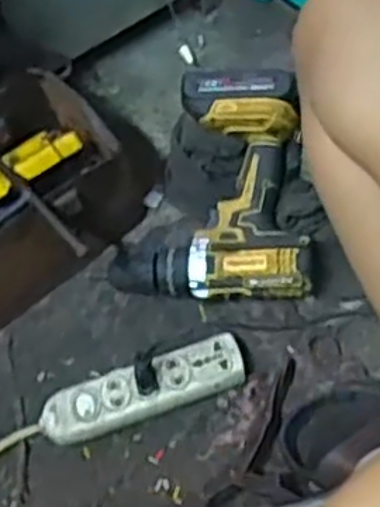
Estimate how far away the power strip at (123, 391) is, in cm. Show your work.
Endpoints: (38, 428), (242, 354)
Physical span ≈ 19.5 cm
Apparent span = √((242 − 38)² + (428 − 354)²) = 217 px
Focal length ≈ 850 px
Distance from the camera = focal length × physical span ÷ apparent span = 850 × 19.5 ÷ 217 = 76.4 cm
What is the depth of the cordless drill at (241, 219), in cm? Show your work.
Endpoints: (210, 69), (210, 301)
Physical span ≈ 23.0 cm
Apparent span = 301 − 69 = 232 px
Distance from the camera = focal length × physical span ÷ apparent span = 850 × 23.0 ÷ 232 = 84.3 cm
